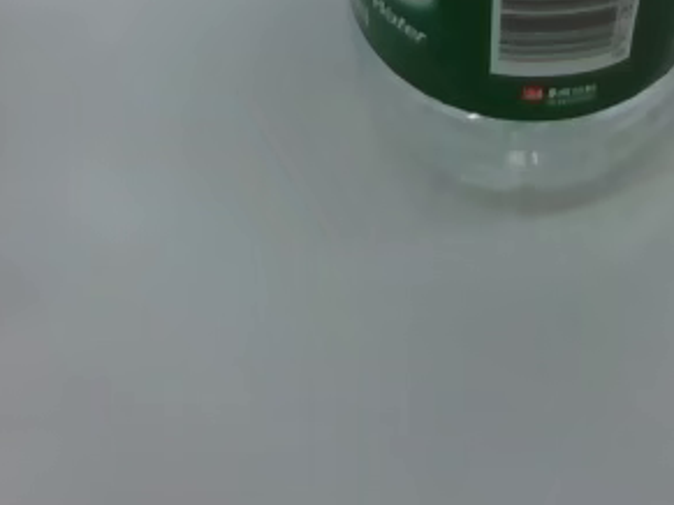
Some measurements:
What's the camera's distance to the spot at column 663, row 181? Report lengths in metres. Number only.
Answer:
0.241
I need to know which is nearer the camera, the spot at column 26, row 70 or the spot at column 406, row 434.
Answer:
spot at column 406, row 434
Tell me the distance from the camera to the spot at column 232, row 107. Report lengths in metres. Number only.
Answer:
0.255
